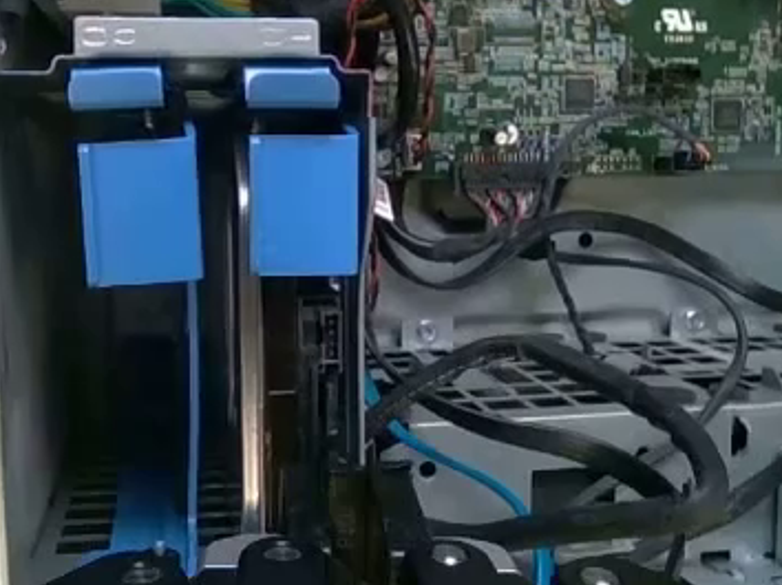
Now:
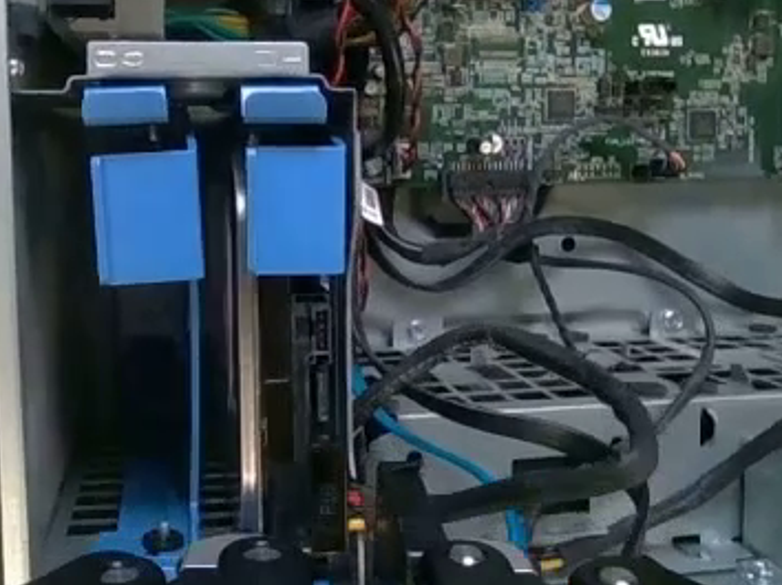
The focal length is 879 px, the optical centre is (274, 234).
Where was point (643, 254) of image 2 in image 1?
[665, 252]
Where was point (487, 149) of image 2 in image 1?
[502, 139]
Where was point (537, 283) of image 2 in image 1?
[554, 281]
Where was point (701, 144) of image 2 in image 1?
[726, 135]
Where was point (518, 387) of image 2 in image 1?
[536, 392]
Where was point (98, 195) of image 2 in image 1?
[86, 186]
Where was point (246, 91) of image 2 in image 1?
[250, 73]
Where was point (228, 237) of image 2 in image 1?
[229, 232]
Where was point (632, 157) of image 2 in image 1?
[654, 149]
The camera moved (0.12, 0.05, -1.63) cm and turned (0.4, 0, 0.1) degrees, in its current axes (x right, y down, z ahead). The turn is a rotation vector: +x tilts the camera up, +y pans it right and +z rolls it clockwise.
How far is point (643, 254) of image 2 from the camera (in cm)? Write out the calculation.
In image 1: (665, 252)
Lens distortion: small
With the camera's turn undone = (665, 252) rotated by (-0.4, 0, -0.1) degrees = (665, 257)
Parallax in x = 665 - 643 = 22 px
Pixels from centre = 665 - 274 = 391 px
Depth = (focal length * move right - pixels from centre * move ahead) / parallax = (879 * 0.12 - 391 * (-1.63)) / 22 = (105.48 - (-637.33)) / 22 = 742.81 / 22 = 33.8 cm
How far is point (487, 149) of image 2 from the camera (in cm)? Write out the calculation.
In image 1: (502, 139)
Lens distortion: small
With the camera's turn undone = (502, 139) rotated by (-0.4, 0, -0.1) degrees = (502, 145)
Parallax in x = 502 - 487 = 15 px
Pixels from centre = 502 - 274 = 228 px
Depth = (focal length * move right - pixels from centre * move ahead) / parallax = (879 * 0.12 - 228 * (-1.63)) / 15 = (105.48 - (-371.64)) / 15 = 477.12 / 15 = 31.8 cm
